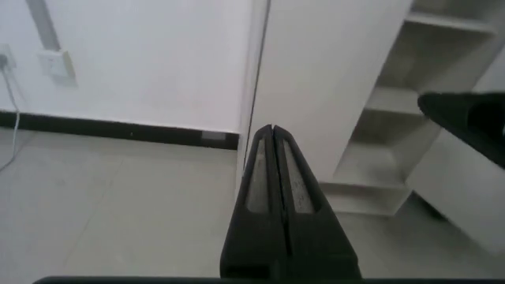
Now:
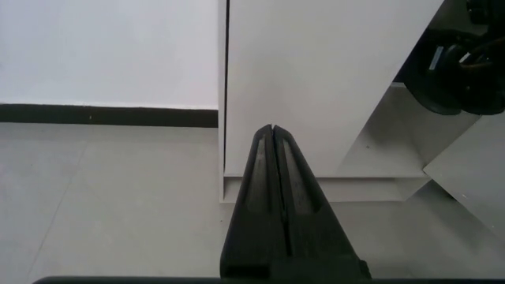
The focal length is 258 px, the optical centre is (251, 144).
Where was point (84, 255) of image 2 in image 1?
[122, 238]
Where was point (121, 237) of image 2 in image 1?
[154, 226]
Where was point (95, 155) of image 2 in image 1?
[134, 163]
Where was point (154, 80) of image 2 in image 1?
[190, 105]
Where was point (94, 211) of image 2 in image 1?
[132, 205]
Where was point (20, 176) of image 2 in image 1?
[72, 175]
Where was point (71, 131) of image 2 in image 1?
[114, 144]
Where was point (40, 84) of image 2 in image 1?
[100, 104]
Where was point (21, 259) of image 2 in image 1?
[71, 238]
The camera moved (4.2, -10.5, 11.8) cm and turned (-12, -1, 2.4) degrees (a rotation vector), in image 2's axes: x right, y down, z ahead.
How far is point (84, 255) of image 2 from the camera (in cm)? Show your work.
Same point in image 1: (122, 238)
Lens distortion: small
With the camera's turn undone = (122, 238) rotated by (12, 1, -2.4) degrees = (137, 185)
Parallax in y = 185 - 255 = -70 px
Pixels from centre = 185 - 144 = 41 px
Depth = (focal length * move down - pixels from centre * move ahead) / parallax = (258 * (-10.5) - 41 * 11.8) / (-70) = (-2709 - 483.8) / (-70) = -3192.8 / (-70) = 45.6 cm
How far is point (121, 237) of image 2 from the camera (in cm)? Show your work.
Same point in image 1: (154, 226)
Lens distortion: small
With the camera's turn undone = (154, 226) rotated by (12, 1, -2.4) degrees = (165, 173)
Parallax in y = 173 - 237 = -64 px
Pixels from centre = 173 - 144 = 29 px
Depth = (focal length * move down - pixels from centre * move ahead) / parallax = (258 * (-10.5) - 29 * 11.8) / (-64) = (-2709 - 342.2) / (-64) = -3051.2 / (-64) = 47.7 cm
